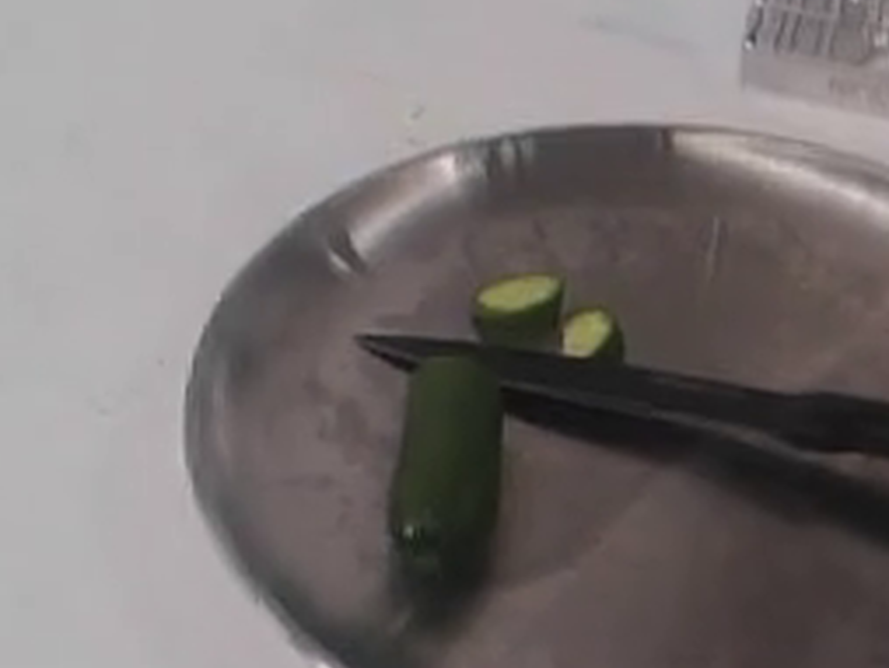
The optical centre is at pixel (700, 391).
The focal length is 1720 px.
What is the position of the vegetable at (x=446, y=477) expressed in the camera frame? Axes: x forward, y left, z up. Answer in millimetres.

(395, 59, -20)

